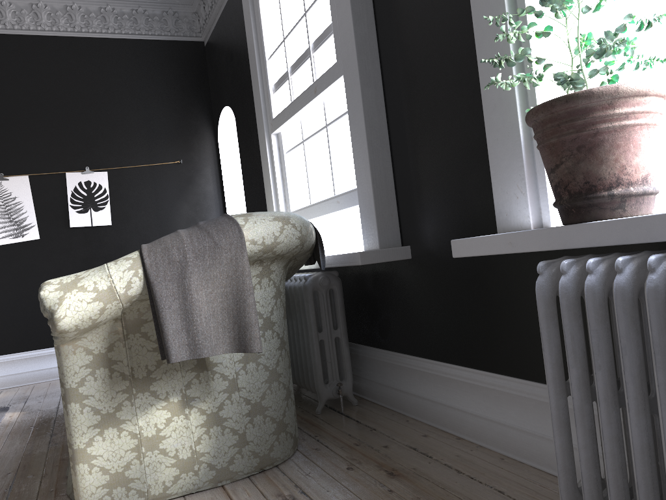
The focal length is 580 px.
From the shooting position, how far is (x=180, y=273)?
215 cm

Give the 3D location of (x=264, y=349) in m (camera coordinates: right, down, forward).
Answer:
(-0.31, 0.39, 2.57)

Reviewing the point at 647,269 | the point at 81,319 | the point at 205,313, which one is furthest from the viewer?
the point at 205,313

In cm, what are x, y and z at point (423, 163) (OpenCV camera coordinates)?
(44, -47, 277)

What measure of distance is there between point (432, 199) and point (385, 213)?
340 mm

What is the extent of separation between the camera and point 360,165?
10.1 feet

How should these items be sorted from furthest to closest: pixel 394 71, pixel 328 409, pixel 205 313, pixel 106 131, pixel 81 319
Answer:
pixel 106 131 > pixel 328 409 > pixel 394 71 > pixel 205 313 > pixel 81 319

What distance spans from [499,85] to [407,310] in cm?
148

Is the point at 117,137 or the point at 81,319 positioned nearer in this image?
the point at 81,319

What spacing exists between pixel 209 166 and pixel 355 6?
12.8 ft

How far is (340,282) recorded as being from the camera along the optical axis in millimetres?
3446

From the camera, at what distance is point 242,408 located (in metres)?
2.48

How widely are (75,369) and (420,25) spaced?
210 centimetres

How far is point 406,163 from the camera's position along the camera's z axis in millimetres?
2912

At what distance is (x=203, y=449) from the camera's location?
2390 mm

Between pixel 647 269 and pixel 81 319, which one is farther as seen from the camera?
pixel 81 319

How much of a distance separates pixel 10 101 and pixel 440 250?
5099mm

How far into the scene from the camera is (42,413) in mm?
4321

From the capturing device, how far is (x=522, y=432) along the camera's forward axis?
7.51ft

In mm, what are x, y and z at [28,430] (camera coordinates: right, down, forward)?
(-2022, 1119, 3834)

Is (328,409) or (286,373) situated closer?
(286,373)

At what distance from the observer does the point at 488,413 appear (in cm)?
249

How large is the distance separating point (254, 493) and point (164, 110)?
5.09 m
